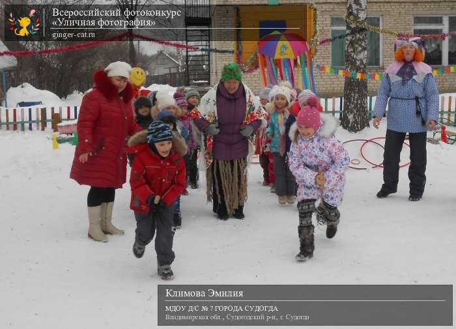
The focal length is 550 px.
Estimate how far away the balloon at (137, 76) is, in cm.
671.1
